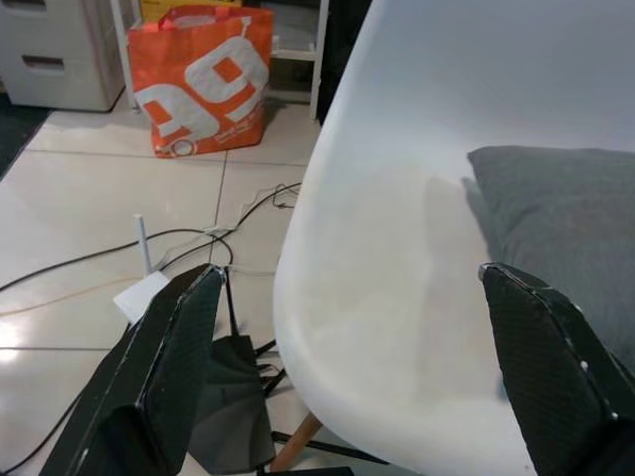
Question: What's the range from the camera to the surface at (461, 428)?
Answer: approximately 12.7 inches

Question: What's the range from the camera to the surface at (194, 16)?
Answer: approximately 41.6 inches

Question: What's the range from the camera to the surface at (148, 71)?
Answer: approximately 38.9 inches

